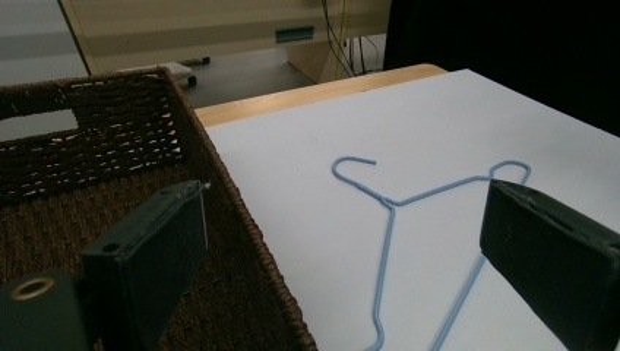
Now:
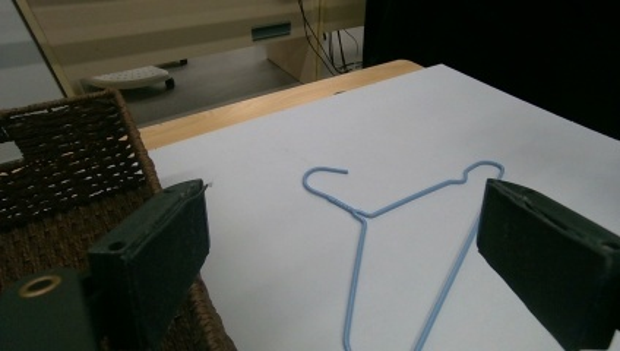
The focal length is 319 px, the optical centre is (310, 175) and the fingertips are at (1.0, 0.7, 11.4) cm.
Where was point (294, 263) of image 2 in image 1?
[325, 243]
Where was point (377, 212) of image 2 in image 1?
[406, 201]
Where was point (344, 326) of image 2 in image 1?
[374, 304]
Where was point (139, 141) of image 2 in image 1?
[192, 116]
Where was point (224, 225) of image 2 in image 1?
[260, 205]
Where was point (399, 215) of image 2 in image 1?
[427, 206]
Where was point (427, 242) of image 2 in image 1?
[454, 232]
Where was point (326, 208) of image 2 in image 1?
[355, 194]
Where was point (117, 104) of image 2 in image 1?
[167, 80]
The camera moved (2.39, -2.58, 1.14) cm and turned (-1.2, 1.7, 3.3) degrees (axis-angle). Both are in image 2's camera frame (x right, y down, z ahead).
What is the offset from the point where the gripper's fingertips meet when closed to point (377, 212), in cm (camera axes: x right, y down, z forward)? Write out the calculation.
In image 1: (406, 201)
Lens distortion: small
With the camera's turn undone = (406, 201) rotated by (1.2, -1.7, -3.3) degrees = (397, 189)
Shift in y = 189 - 212 = -23 px
Pixels from centre = 189 - 175 = 14 px
Depth = (focal length * move down - pixels from centre * move ahead) / shift = (319 * (-2.58) - 14 * 1.14) / (-23) = (-823.02 - 15.96) / (-23) = -838.98 / (-23) = 36.5 cm
Right of the camera = (x - centre x) * depth / focal length = (377 - 310) * 36.5 / 319 = 7.7 cm
Down from the camera = (y - centre y) * depth / focal length = (212 - 175) * 36.5 / 319 = 4.2 cm
Offset = (right, down, depth) - fingertips = (7.7, 4.2, 36.5) - (1.0, 0.7, 11.4) = (6.7, 3.5, 25.1) cm
Between the fingers? no
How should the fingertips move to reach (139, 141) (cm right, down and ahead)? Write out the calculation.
In image 1: (192, 116)
Lens distortion: small
With the camera's turn undone = (192, 116) rotated by (1.2, -1.7, -3.3) degrees = (177, 116)
Shift in x = 177 - 139 = 38 px
Pixels from centre = 177 - 310 = -133 px
Depth = (focal length * move right - pixels from centre * move ahead) / shift = (319 * 2.39 - (-133) * 1.14) / 38 = (762.41 - (-151.62)) / 38 = 914.03 / 38 = 24.1 cm
Right of the camera = (x - centre x) * depth / focal length = (139 - 310) * 24.1 / 319 = -12.9 cm
Down from the camera = (y - centre y) * depth / focal length = (141 - 175) * 24.1 / 319 = -2.6 cm
Offset = (right, down, depth) - fingertips = (-12.9, -2.6, 24.1) - (1.0, 0.7, 11.4) = (-13.9, -3.3, 12.7) cm
Between the fingers? no
